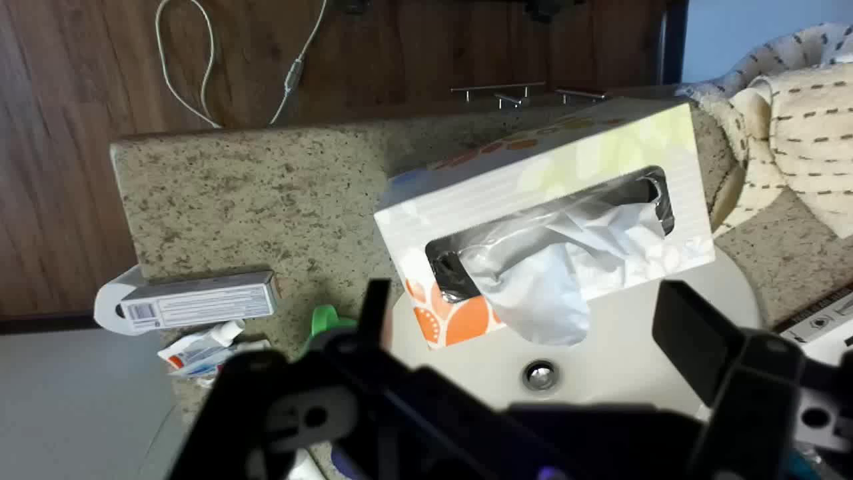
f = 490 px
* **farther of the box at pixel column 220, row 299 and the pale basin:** The pale basin
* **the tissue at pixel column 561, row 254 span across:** 0.087 m
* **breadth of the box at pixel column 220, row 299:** 0.043 m
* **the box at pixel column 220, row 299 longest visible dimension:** 0.149 m
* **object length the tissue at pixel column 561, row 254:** 0.126 m
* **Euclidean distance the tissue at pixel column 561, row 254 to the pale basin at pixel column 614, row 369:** 0.403 m
